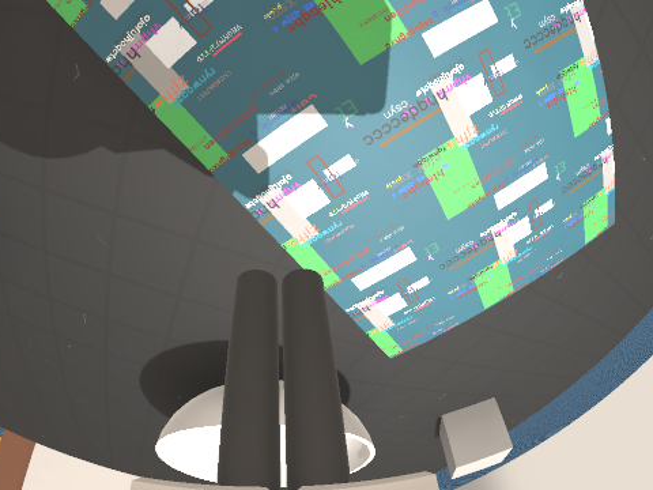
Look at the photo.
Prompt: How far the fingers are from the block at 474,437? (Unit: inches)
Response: 10.6

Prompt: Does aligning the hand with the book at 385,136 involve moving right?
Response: Yes

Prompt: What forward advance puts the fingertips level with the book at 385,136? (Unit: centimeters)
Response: 4.2

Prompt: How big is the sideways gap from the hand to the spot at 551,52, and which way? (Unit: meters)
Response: right by 0.094

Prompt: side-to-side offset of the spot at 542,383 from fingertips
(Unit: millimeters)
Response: right by 253

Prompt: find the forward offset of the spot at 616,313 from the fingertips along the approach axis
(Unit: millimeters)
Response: 53

